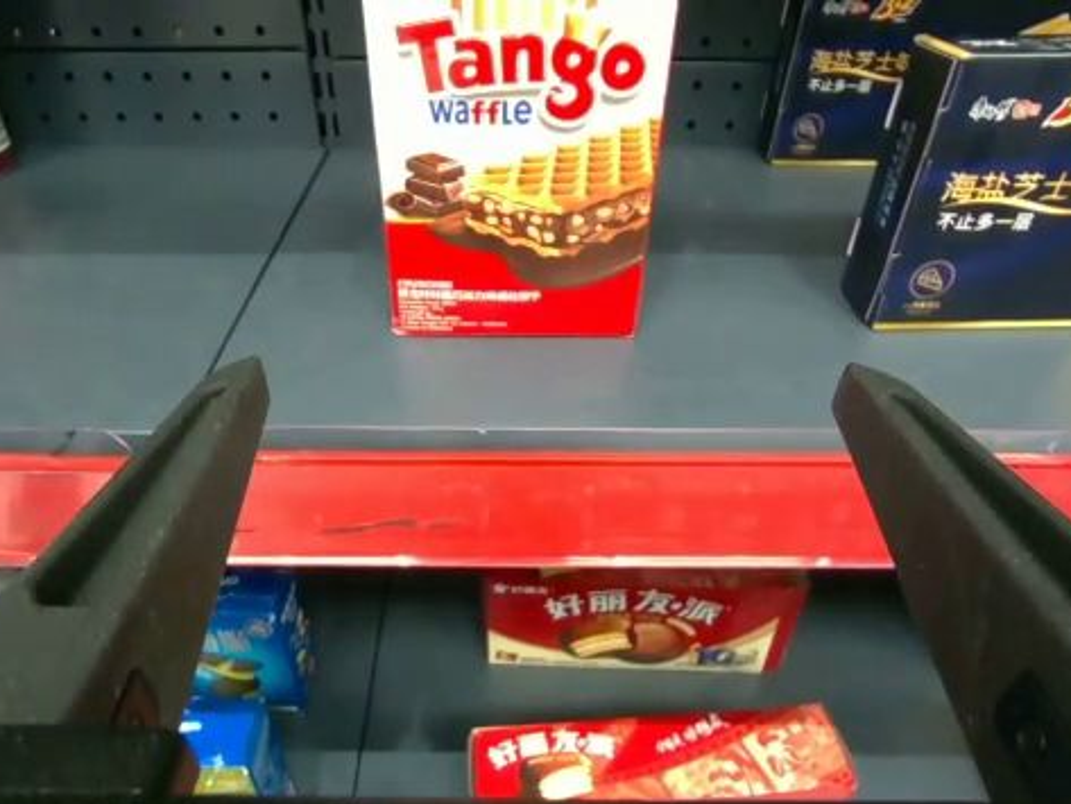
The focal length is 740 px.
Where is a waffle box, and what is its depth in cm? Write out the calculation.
Pixel: (517, 159)
Edge pixels: (379, 168), (657, 168)
Size in the image = 657 − 379 = 278 px
True size ≈ 9.5 cm
Depth = focal length × true size ÷ size in the image = 740 × 9.5 ÷ 278 = 25.3 cm
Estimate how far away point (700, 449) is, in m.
0.248
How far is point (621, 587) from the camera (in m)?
0.564
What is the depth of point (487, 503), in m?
0.246
